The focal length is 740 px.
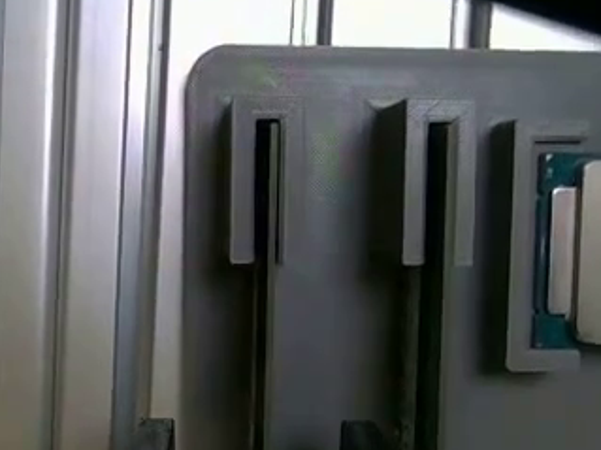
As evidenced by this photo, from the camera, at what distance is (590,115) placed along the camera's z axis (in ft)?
0.62

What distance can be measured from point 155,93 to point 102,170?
0.02 m

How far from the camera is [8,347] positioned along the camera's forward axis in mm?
177

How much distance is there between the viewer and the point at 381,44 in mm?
189

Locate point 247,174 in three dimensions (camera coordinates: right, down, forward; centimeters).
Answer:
(-1.1, -1.1, 15.7)

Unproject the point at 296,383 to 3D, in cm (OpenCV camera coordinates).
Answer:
(-0.1, 3.8, 18.0)

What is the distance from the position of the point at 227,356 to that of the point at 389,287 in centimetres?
4.3

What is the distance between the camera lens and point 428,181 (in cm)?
16.3

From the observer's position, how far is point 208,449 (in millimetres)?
179

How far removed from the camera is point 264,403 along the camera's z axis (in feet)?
0.57

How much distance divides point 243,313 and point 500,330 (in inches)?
2.41

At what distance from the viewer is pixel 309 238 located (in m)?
0.18

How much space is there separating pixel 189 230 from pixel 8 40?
0.212ft

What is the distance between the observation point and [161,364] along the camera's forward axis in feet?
0.59

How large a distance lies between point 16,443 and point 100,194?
66 mm

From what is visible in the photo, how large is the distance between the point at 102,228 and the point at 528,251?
0.10 meters

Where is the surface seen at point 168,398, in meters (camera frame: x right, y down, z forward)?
(-0.033, 0.043, 0.181)

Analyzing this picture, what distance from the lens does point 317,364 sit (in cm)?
18.1
